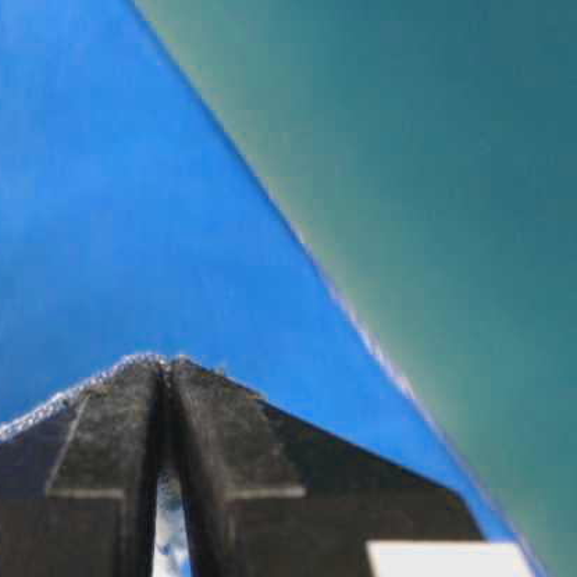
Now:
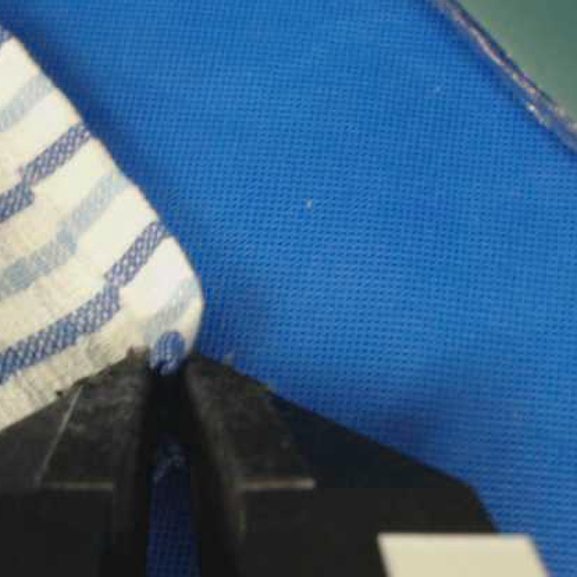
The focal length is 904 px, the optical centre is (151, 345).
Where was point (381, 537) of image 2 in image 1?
on the gripper
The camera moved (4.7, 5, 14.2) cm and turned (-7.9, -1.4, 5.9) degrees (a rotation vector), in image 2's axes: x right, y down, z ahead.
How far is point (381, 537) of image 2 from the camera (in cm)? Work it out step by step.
In image 1: it moves with the camera, so can't triangulate
Depth ≈ 8.7 cm
